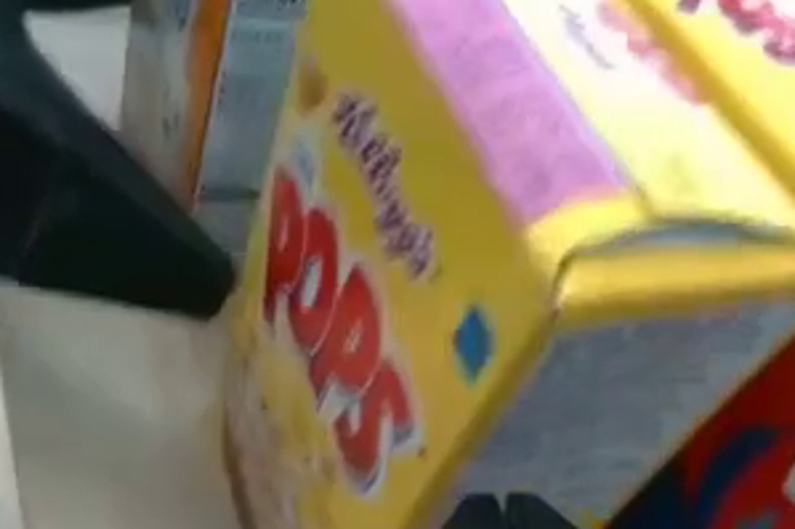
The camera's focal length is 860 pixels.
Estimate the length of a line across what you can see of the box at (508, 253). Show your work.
Actual span ≈ 8.2 cm
Edges: (311, 4), (664, 449)
Span in the image = √((664 − 311)² + (449 − 4)²) = 568 px
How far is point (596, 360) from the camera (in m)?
0.099
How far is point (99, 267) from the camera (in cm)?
15.7
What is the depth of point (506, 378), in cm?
9.7
